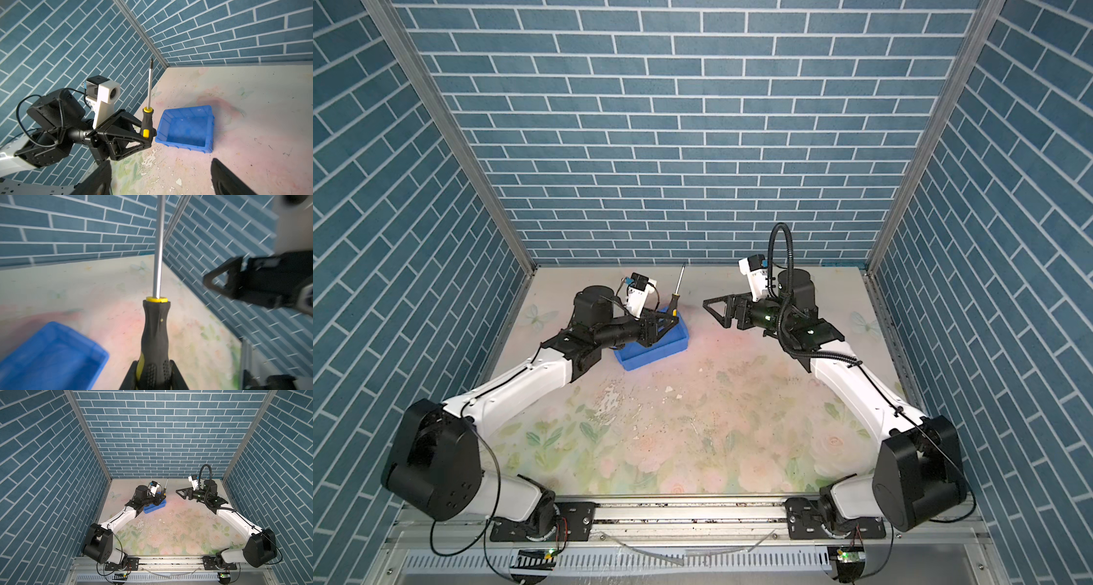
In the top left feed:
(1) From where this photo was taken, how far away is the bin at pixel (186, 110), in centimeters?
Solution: Around 42.3 centimeters
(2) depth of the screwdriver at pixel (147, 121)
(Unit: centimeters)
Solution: Around 20.3 centimeters
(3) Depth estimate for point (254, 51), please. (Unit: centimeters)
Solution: Around 40.0 centimeters
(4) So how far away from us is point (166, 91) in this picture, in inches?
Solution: Around 26.2 inches
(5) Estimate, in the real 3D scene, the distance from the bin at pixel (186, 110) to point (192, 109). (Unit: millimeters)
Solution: Around 25 millimeters
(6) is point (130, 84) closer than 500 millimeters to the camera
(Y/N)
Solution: N
